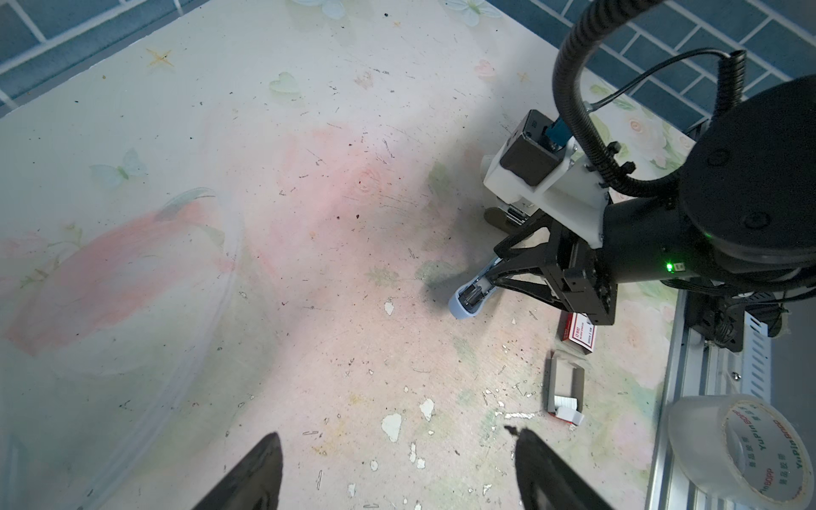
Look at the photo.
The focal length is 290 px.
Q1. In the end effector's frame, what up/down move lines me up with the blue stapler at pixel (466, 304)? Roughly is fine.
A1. Down: 6 centimeters

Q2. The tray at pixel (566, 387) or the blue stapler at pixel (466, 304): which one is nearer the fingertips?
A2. The blue stapler

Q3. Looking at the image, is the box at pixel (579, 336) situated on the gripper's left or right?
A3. Right

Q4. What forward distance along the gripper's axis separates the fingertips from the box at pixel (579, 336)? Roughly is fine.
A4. Approximately 18 centimeters

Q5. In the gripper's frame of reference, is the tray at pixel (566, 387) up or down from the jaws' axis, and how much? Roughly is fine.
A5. Down: 14 centimeters

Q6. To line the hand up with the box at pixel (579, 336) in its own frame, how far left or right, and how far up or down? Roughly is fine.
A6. Right: 20 centimeters and down: 10 centimeters

